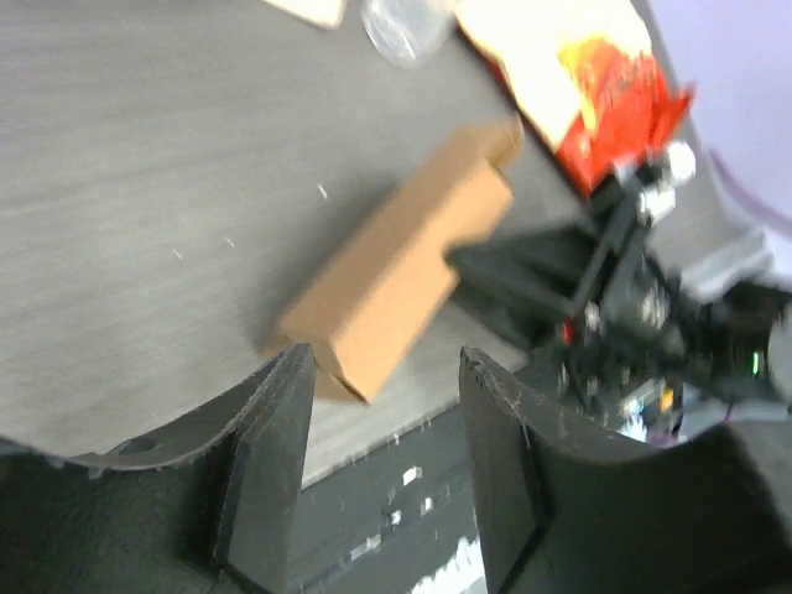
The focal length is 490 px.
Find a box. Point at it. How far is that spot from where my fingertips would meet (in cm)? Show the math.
Where the fingertips would meet: at (386, 359), depth: about 14.9 cm
Box: at (378, 293), depth: about 25.9 cm
Ahead = object depth - fingertip depth = 25.9 - 14.9 = 11.0 cm
Right of the fingertips: about -0.7 cm
Down from the fingertips: about -2.1 cm
Distance = sqrt(ahead^2 + right^2 + down^2) = sqrt(11.0^2 + (-0.7)^2 + (-2.1)^2) = 11.2 cm
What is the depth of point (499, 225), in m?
0.434
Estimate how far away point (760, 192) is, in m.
0.609
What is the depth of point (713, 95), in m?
0.607
